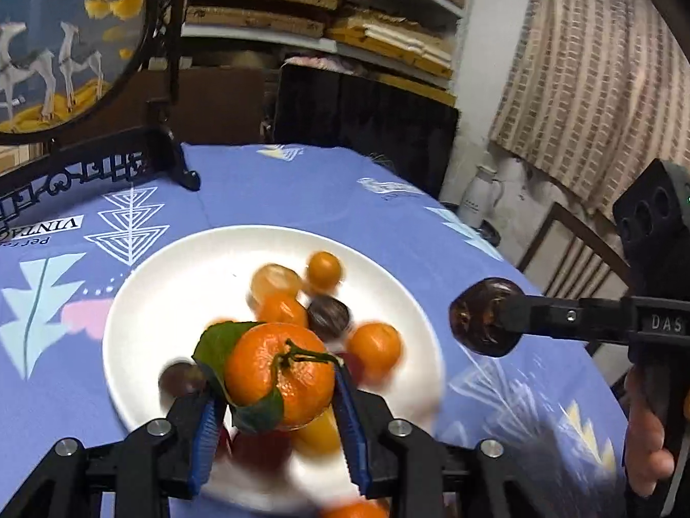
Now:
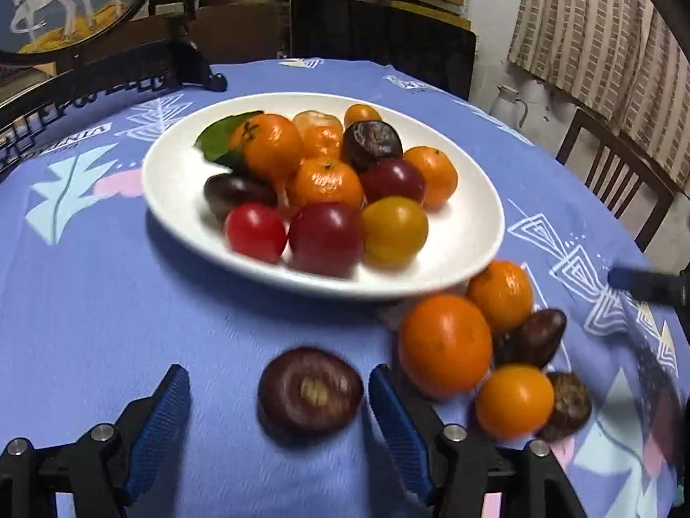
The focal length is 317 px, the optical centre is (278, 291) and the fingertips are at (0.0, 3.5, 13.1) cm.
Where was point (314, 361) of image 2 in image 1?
out of view
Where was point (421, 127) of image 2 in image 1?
[381, 275]
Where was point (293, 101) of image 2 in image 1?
[258, 238]
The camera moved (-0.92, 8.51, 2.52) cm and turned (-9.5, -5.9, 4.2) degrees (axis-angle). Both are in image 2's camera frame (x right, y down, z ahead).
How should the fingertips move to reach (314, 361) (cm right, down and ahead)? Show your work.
Match in image 1: out of view, so can't triangulate
Estimated depth: about 12.1 cm
Right of the camera = (x - centre x) * depth / focal length = (314 - 278) * 12.1 / 317 = 1.4 cm
Down from the camera = (y - centre y) * depth / focal length = (361 - 291) * 12.1 / 317 = 2.7 cm
From the fingertips = (right, down, depth) - fingertips = (1.4, 2.7, 12.1) - (0.0, 3.5, 13.1) = (1.4, -0.8, -1.0) cm
Between the fingers? yes
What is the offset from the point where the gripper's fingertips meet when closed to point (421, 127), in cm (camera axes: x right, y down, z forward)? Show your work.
Match in image 1: (381, 275)
Lens distortion: too large to triangulate
Estimated depth: about 25.1 cm
Right of the camera: about 13.7 cm
Down from the camera: about -15.6 cm
From the fingertips = (right, down, depth) - fingertips = (13.7, -15.6, 25.1) - (0.0, 3.5, 13.1) = (13.7, -19.1, 12.0) cm
Between the fingers? no
